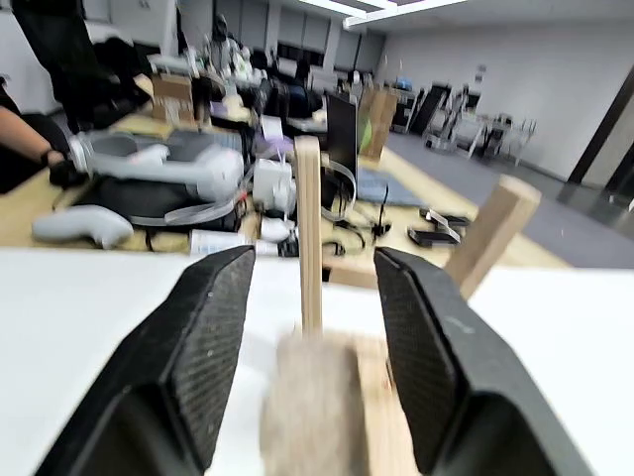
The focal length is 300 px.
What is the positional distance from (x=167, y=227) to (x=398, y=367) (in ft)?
1.668

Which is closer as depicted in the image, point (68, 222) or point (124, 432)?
point (124, 432)

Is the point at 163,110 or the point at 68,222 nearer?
the point at 68,222

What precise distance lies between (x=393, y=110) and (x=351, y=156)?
0.605 meters

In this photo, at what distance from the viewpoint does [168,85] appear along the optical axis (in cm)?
110.3

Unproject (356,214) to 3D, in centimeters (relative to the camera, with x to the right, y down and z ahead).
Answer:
(10.5, -7.9, 76.1)

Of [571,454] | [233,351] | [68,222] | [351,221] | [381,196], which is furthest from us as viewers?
[381,196]

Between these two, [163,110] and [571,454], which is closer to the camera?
[571,454]

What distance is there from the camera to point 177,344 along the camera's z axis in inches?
2.18

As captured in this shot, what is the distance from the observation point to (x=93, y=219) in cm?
43.2

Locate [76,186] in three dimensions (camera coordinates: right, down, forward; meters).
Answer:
(-0.457, -0.112, 0.578)

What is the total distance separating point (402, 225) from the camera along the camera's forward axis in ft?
2.506

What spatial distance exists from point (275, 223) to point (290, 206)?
52mm

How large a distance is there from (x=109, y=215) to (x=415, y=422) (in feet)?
1.634

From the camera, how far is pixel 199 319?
61 mm

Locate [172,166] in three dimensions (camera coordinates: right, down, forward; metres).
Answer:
(-0.239, -0.133, 0.507)

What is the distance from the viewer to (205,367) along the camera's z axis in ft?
0.205

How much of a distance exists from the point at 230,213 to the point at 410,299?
538 mm

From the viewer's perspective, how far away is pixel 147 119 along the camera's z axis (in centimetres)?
112.0

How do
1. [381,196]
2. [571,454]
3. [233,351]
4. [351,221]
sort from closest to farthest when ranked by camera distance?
[571,454] < [233,351] < [351,221] < [381,196]

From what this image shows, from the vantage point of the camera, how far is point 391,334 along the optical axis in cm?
8.1

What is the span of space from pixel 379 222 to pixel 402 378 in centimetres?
67.5

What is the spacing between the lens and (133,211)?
51.1 cm
